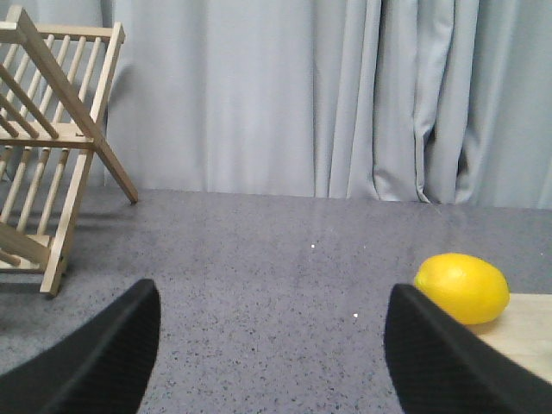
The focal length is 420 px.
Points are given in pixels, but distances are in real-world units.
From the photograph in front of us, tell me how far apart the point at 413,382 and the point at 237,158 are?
26.79 inches

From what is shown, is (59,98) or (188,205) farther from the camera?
(188,205)

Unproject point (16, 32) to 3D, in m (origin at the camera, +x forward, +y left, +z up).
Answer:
(0.336, 0.203, 0.123)

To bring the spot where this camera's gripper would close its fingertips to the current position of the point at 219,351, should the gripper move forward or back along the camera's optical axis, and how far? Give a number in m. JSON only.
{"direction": "forward", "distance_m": 0.258}

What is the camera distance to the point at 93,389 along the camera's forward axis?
75 mm

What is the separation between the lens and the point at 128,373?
93 mm

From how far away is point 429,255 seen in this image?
0.58 m

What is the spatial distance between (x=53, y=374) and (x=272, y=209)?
63.2cm

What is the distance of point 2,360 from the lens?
0.35m

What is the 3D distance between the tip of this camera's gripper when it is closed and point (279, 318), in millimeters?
323

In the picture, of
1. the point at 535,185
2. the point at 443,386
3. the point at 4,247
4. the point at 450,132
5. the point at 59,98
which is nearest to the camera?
the point at 443,386

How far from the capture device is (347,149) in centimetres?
73.9

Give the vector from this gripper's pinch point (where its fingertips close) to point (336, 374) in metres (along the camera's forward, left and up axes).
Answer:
(0.240, -0.051, -0.121)

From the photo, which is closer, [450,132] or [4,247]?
[4,247]

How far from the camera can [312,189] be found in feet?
2.55

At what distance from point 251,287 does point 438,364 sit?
0.40 m

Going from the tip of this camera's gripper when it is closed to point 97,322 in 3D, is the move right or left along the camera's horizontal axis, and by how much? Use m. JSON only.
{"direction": "left", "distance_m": 0.036}

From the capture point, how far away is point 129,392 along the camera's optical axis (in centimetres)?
9.4

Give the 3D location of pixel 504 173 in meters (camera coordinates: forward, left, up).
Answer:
(0.789, -0.420, 0.029)

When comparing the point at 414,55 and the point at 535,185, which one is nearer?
the point at 414,55

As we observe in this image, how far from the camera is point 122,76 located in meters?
0.69

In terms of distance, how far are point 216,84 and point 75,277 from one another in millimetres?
397

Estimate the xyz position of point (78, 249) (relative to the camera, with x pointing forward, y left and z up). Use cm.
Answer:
(53.9, 24.9, -7.6)

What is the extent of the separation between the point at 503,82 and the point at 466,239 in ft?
0.89

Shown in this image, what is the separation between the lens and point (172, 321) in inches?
16.20

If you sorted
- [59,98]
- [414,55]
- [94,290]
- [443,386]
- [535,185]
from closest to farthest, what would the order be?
[443,386]
[59,98]
[94,290]
[414,55]
[535,185]

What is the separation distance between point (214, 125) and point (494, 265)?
1.598 feet
